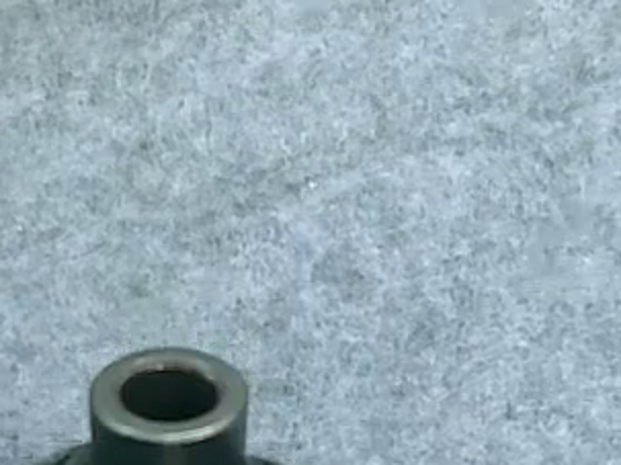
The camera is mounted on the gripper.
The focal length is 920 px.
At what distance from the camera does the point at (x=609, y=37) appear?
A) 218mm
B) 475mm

A) 218mm

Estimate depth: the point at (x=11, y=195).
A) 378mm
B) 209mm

B) 209mm

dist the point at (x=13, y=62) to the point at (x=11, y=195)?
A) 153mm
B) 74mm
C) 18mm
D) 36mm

D) 36mm

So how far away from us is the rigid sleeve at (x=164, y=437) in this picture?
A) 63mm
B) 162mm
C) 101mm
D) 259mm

C) 101mm

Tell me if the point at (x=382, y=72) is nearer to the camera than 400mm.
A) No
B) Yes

B) Yes

